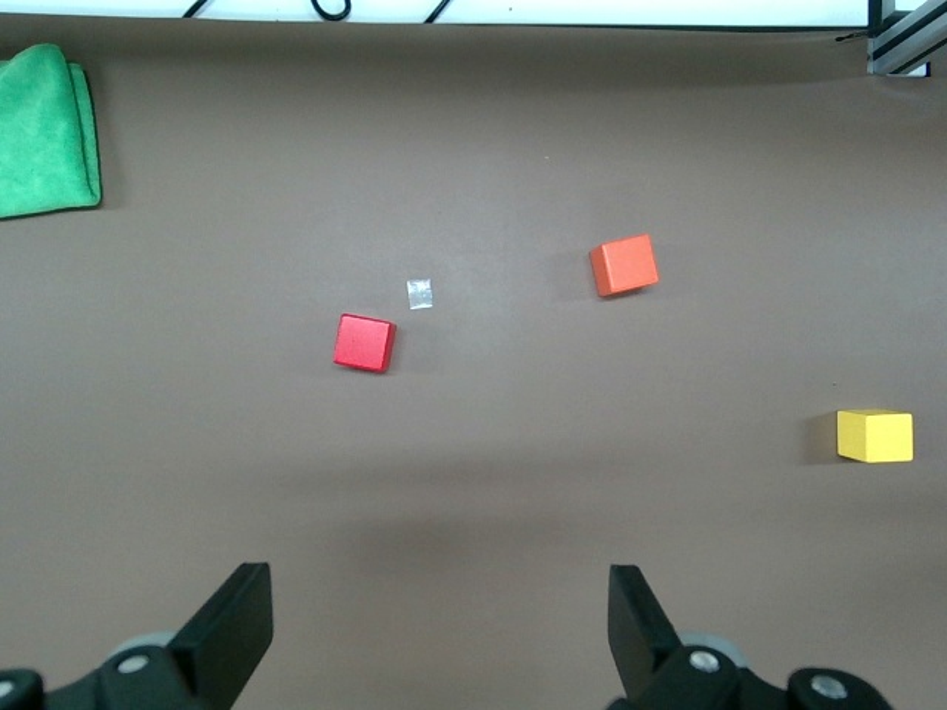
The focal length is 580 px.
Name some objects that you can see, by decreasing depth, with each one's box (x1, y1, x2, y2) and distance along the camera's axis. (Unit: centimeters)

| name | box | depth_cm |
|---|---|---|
| small silver square | [407, 278, 434, 309] | 60.3 |
| yellow cube | [838, 410, 913, 463] | 59.1 |
| orange cube | [589, 234, 660, 297] | 56.5 |
| green cloth | [0, 44, 101, 217] | 56.3 |
| red cube | [333, 314, 397, 373] | 55.4 |

